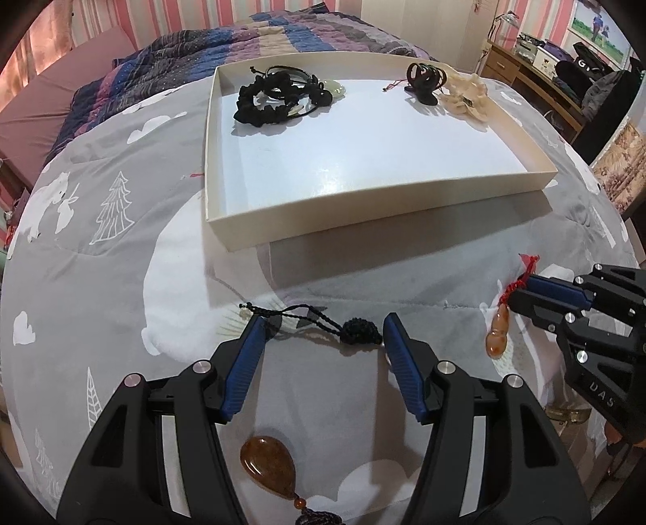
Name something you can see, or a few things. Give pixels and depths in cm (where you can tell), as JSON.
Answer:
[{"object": "cream scrunchie", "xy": [468, 97], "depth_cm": 23.0}, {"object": "cream tray", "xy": [363, 214], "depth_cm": 14.4}, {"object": "purple striped quilt", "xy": [242, 45]}, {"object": "black cord", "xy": [313, 317]}, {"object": "desk", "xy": [503, 65]}, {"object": "brown teardrop pendant", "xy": [269, 465], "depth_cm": 8.6}]

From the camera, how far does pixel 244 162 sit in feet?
0.570

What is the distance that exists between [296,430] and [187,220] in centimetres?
14.4

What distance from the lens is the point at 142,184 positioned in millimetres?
165

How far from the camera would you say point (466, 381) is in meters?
0.065

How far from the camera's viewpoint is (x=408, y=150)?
192 mm

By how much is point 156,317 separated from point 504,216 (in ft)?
0.867

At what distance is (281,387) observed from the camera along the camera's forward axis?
4.37 inches

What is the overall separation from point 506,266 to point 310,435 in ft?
0.555

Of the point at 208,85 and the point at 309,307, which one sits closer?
the point at 309,307

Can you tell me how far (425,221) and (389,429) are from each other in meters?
0.130

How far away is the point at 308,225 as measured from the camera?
13.9 cm

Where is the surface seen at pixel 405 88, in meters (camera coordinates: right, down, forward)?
(0.104, -0.212, 0.249)

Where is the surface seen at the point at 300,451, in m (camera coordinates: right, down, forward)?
(-0.011, 0.096, 0.096)

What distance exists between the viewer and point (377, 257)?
144 mm

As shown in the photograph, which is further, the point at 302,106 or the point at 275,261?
the point at 302,106

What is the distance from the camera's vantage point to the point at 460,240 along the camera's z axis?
15.4 cm

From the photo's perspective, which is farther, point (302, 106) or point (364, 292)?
point (302, 106)
